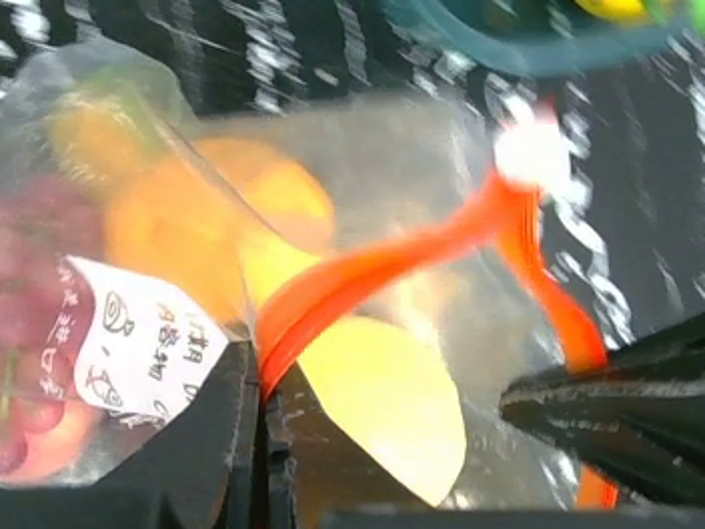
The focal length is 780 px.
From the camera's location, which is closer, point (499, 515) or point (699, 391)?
point (499, 515)

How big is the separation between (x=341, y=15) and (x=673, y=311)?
28.2cm

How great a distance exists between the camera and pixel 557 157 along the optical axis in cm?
47.9

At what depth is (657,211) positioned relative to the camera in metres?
0.511

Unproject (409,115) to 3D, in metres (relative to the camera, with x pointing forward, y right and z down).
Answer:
(0.437, 0.031, -0.083)

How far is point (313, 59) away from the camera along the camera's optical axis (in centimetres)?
41.4

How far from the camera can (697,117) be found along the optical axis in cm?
52.6

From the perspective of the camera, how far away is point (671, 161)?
0.516 metres

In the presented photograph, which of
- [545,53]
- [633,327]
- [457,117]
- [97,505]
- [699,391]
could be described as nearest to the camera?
[97,505]

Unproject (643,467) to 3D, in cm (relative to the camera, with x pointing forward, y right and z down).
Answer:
(24.9, 8.9, 6.2)

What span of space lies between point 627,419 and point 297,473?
0.182 metres

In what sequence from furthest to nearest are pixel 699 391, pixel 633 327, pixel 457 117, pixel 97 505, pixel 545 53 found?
pixel 633 327, pixel 457 117, pixel 545 53, pixel 699 391, pixel 97 505

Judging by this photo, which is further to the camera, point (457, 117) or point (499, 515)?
point (457, 117)

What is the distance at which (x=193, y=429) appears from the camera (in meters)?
0.097

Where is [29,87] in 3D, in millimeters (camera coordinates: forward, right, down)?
(350, -151, -83)

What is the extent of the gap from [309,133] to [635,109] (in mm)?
222

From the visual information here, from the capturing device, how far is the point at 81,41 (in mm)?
364

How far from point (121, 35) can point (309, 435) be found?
1.060 feet

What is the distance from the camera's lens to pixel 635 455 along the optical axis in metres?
0.248

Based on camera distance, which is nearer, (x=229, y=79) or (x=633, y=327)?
(x=229, y=79)

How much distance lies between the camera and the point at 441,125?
0.445m

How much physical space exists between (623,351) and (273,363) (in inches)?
6.10

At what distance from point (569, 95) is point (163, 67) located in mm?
247
